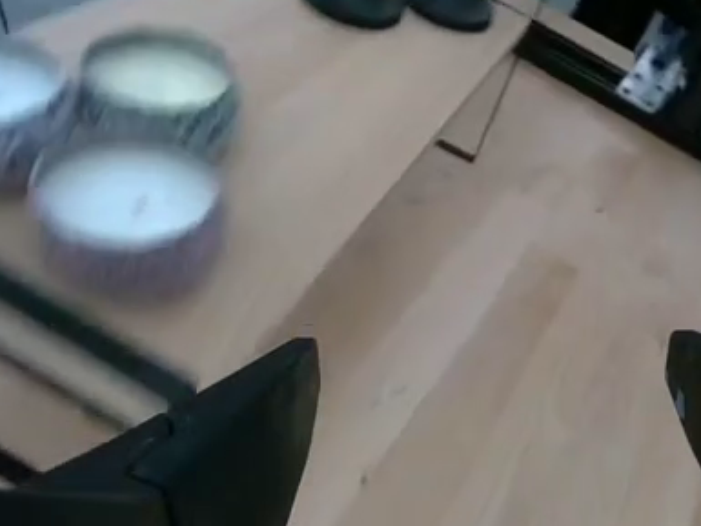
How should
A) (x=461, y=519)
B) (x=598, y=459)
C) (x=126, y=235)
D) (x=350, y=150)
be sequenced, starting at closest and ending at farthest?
(x=126, y=235), (x=350, y=150), (x=461, y=519), (x=598, y=459)

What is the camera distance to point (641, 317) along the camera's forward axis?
46.2 centimetres

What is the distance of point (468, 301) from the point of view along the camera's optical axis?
0.443 m

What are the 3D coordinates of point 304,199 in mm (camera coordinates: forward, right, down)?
(273, -20, -29)

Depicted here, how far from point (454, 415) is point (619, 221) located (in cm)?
28.4

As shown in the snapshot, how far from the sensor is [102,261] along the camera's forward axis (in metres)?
0.206

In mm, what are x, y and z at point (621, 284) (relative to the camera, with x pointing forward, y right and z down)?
(483, 234, 19)

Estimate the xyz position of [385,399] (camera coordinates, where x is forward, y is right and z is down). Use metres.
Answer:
(0.380, 0.023, 0.087)

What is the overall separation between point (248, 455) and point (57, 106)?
197mm

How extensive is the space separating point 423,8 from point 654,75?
44.5 centimetres

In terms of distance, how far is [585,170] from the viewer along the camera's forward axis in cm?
57.9

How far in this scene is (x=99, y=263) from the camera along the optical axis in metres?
0.207

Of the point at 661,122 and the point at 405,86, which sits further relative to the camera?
the point at 661,122

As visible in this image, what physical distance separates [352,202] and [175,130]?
0.266 ft

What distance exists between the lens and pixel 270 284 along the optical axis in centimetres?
24.0

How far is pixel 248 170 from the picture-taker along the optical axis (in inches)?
10.96

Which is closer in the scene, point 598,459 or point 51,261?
point 51,261

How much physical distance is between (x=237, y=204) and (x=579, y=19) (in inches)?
36.23

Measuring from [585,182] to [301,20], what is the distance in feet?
1.104

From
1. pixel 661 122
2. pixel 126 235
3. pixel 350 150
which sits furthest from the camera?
pixel 661 122

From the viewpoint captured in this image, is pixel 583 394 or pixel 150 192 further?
pixel 583 394

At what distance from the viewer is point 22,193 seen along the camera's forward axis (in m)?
0.243

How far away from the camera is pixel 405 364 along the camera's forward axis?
399mm
